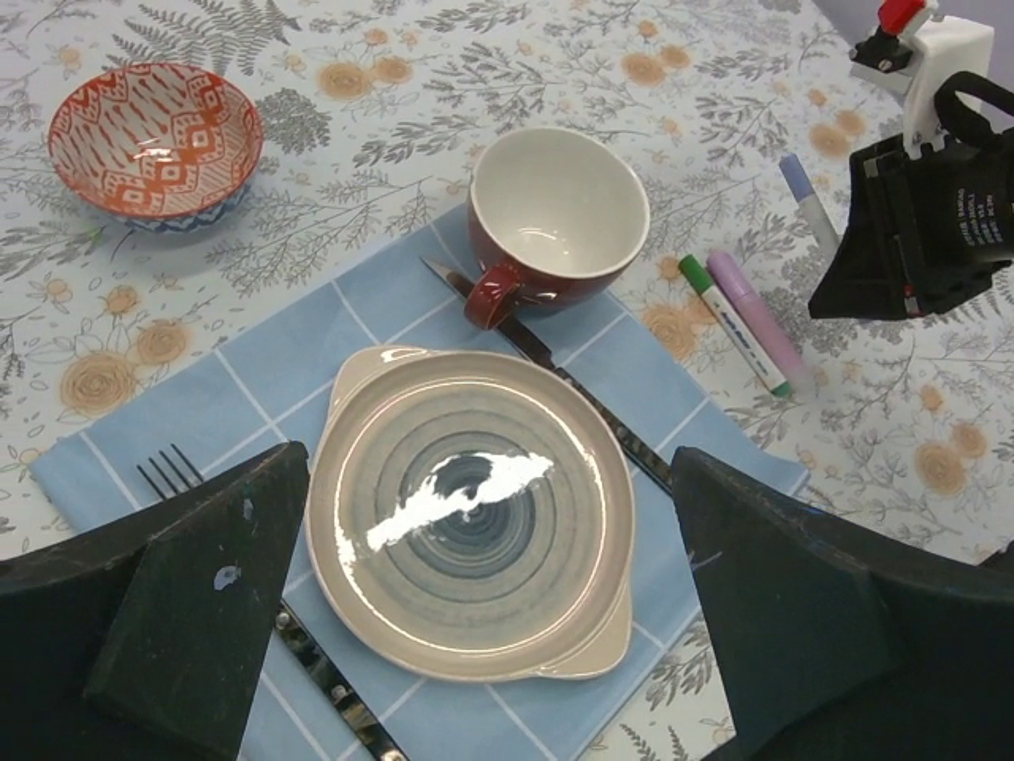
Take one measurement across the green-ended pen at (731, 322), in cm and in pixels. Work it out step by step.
Actual size ≈ 12.3 cm
Edges: (683, 257), (785, 395)
Apparent size = √((785 − 683)² + (395 − 257)²) = 172 px
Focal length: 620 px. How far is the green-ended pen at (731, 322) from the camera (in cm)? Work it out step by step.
Distance = focal length × actual size / apparent size = 620 × 12.3 / 172 = 44.3 cm
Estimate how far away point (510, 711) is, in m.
0.33
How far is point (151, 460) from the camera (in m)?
0.34
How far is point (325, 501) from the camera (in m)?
0.34
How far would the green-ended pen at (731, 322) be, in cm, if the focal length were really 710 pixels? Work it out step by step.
Distance = focal length × actual size / apparent size = 710 × 12.3 / 172 = 50.8 cm
